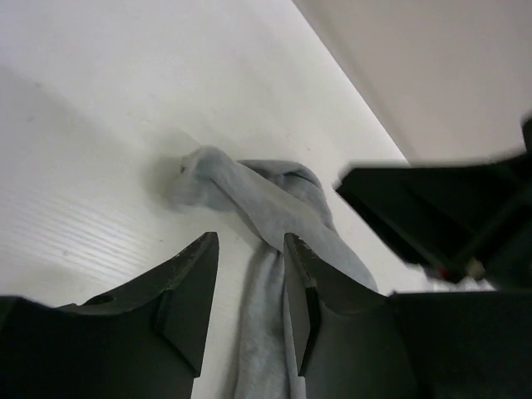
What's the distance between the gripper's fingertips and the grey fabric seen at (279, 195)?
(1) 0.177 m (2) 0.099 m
(1)
